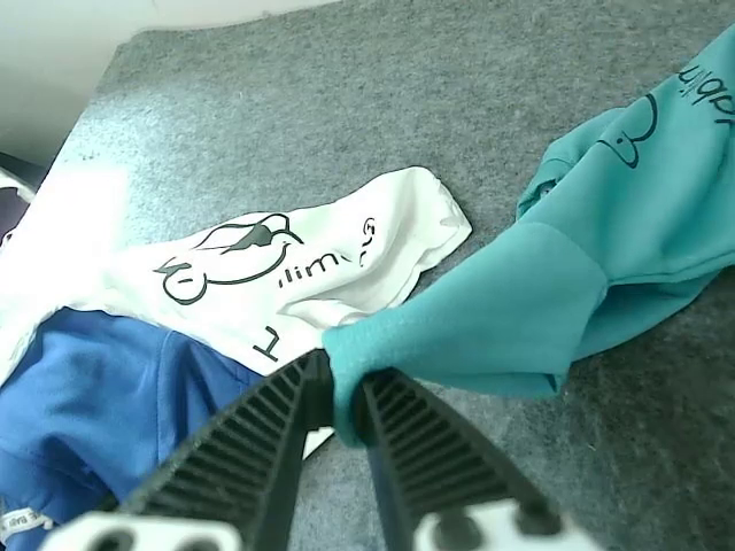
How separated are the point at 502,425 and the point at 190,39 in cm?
49.7

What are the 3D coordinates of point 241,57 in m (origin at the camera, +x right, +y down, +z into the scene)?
(-0.118, -0.210, 0.498)

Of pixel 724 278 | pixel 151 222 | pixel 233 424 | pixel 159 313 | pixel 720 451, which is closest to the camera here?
pixel 233 424

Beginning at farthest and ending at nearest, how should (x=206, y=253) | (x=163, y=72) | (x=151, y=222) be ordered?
(x=163, y=72), (x=151, y=222), (x=206, y=253)

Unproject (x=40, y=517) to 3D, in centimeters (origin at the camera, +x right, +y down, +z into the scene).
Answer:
(-14.8, 10.9, 23.5)

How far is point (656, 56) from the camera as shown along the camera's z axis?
1.133 ft

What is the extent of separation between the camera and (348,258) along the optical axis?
318 mm

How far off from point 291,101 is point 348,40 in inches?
3.06

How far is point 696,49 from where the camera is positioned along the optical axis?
338mm

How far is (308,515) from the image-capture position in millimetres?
268

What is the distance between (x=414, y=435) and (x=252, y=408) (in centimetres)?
3.3

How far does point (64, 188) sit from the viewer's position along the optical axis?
481 millimetres

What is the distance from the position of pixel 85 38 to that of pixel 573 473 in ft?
2.129

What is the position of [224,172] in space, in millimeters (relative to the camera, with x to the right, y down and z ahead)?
(-115, -85, 423)

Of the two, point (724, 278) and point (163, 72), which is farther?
point (163, 72)

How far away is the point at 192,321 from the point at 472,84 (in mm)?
260

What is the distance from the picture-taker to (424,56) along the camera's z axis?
0.417 meters

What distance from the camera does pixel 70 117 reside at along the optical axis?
0.702 m

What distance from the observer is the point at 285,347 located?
0.296 m

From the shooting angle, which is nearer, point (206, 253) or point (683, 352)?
point (683, 352)

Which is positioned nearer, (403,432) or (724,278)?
(403,432)

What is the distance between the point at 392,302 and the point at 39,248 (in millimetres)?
329

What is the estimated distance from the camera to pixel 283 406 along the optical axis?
108 mm
